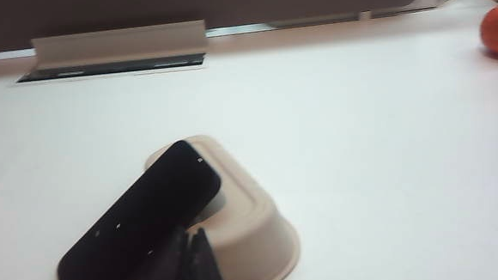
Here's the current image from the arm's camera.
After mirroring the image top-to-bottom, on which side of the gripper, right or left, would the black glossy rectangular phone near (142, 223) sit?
left
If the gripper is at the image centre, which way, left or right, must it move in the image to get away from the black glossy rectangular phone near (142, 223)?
right
